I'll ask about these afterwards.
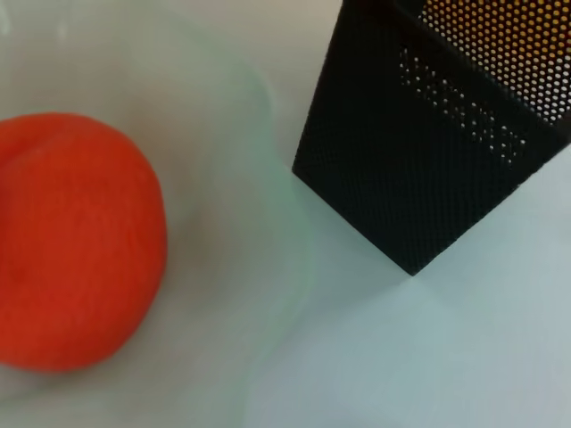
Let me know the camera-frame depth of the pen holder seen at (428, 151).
17.0 cm

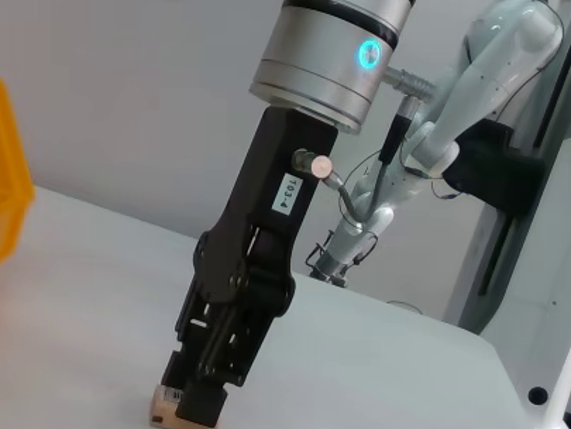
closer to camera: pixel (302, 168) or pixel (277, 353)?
pixel (302, 168)

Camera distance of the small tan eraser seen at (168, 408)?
40.7 cm

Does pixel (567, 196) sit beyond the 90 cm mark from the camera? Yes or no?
yes

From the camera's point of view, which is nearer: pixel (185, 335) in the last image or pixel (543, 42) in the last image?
pixel (185, 335) in the last image

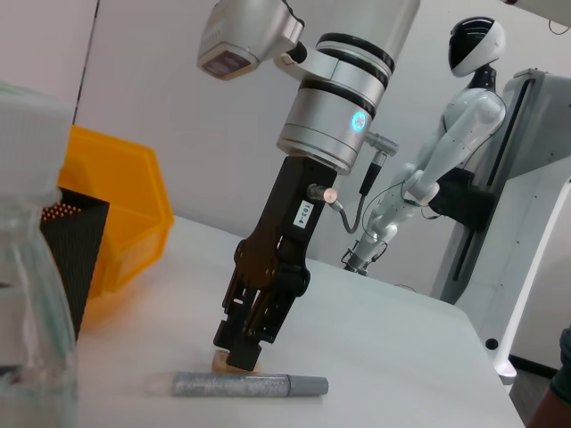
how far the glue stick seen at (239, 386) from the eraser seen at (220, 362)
3.2 cm

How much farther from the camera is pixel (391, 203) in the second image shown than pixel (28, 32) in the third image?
128.6 cm

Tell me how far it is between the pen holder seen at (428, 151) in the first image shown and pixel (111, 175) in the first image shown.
10.0 cm

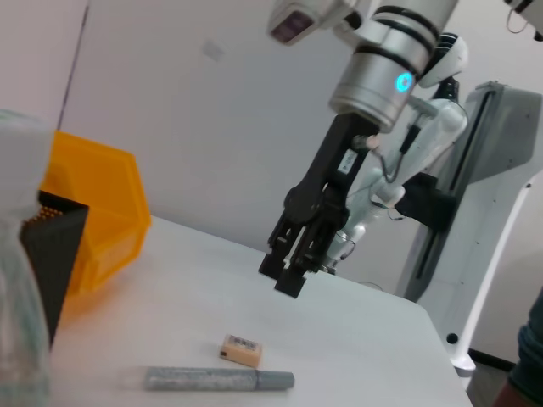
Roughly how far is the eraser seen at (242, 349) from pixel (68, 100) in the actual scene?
55.0 cm

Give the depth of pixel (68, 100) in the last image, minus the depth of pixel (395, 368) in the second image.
19.8 cm

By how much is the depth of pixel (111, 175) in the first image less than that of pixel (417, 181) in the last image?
175.9 cm

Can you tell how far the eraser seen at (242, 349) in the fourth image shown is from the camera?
41.0 cm

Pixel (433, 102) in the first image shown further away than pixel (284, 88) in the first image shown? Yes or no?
no

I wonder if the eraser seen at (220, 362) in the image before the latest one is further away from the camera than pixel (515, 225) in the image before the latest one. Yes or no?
no

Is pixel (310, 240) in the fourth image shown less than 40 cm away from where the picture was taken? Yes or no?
no

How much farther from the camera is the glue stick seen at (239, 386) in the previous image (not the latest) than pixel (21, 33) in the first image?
10.8 cm

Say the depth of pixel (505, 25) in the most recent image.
231.7 cm

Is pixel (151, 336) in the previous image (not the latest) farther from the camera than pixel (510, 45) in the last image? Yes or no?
no

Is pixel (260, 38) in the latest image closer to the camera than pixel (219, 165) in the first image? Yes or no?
no

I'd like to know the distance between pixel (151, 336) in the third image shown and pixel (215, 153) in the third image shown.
41.8 cm

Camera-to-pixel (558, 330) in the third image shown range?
267.3 cm

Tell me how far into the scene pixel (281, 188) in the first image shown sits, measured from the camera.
24.3 cm

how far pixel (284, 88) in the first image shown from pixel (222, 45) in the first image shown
3.8 cm

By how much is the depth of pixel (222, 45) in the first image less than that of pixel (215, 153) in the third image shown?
51.4 cm

